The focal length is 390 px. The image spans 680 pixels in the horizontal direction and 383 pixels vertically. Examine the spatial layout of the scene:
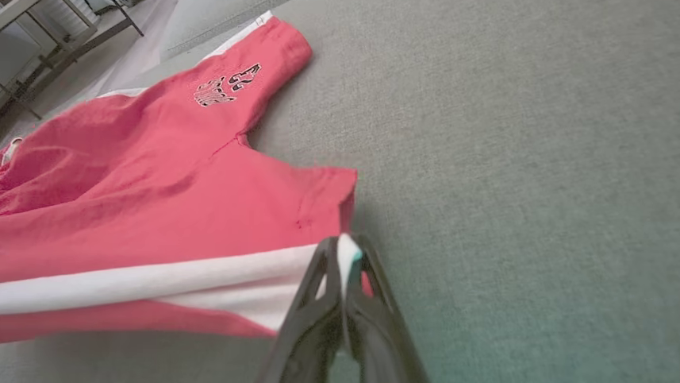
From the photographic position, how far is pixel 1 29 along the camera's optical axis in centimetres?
188.7

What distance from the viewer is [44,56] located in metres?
2.600

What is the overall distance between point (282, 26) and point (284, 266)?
0.250 meters

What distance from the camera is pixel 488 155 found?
0.197 meters

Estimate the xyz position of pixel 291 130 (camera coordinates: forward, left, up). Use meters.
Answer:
(0.271, 0.033, 0.041)

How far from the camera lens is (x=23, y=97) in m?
2.418

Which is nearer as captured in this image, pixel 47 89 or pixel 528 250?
pixel 528 250

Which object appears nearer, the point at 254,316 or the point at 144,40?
the point at 254,316

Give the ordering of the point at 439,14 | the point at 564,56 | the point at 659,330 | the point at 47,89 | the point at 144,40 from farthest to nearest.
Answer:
the point at 47,89 > the point at 144,40 > the point at 439,14 > the point at 564,56 > the point at 659,330

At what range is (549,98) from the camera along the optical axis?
0.660 feet

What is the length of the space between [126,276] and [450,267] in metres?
0.139

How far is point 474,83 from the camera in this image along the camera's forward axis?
0.227m

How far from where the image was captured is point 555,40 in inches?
8.78

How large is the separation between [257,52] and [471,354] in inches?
10.92

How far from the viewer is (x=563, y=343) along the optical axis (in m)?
0.141

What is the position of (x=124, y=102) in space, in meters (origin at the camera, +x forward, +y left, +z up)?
(0.354, 0.194, 0.080)

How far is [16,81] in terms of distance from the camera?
7.669 ft

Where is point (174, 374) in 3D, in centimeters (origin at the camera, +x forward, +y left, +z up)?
(20.8, 9.2, -10.1)

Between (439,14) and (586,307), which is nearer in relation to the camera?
(586,307)

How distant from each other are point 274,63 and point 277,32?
38 mm

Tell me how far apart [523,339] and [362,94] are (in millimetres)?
176

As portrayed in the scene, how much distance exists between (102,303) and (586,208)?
207mm

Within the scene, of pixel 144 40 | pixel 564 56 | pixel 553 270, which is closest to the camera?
pixel 553 270
